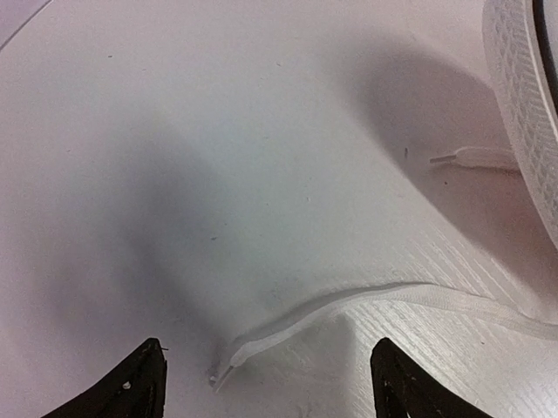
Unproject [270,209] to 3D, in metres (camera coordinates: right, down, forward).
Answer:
(0.000, 0.003, 0.126)

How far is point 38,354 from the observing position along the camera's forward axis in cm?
11.5

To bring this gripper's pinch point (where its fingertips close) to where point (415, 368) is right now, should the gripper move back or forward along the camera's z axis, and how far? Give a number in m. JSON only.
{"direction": "back", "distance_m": 0.025}

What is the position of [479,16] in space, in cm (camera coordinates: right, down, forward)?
(15.1, -13.6, 14.9)

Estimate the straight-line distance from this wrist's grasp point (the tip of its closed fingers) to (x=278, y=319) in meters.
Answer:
0.02

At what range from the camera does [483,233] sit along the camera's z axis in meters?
0.12

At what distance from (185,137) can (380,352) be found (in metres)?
0.12

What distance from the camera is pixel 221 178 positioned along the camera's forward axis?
0.13m

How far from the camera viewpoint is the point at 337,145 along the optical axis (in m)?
0.13

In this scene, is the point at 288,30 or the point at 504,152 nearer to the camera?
the point at 504,152

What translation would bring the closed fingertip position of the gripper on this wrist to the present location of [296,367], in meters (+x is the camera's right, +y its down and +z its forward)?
(0.010, 0.016, 0.016)

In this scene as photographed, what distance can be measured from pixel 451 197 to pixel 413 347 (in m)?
0.07

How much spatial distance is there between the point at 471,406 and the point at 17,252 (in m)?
0.21

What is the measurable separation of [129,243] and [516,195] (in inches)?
7.73

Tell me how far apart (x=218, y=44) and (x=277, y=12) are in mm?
42

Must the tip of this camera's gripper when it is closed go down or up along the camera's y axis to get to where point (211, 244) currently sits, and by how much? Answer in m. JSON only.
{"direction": "up", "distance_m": 0.034}

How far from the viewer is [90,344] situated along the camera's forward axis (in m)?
0.12

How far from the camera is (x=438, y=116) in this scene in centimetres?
13.2

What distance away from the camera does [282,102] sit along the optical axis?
13.8 cm

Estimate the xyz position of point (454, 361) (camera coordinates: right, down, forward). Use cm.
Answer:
(8.3, 7.2, 10.4)

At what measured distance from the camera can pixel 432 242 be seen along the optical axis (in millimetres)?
118

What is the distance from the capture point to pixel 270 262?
121 mm

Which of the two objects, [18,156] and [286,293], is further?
[18,156]

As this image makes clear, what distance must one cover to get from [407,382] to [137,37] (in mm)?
219

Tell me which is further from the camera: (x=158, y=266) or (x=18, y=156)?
(x=18, y=156)
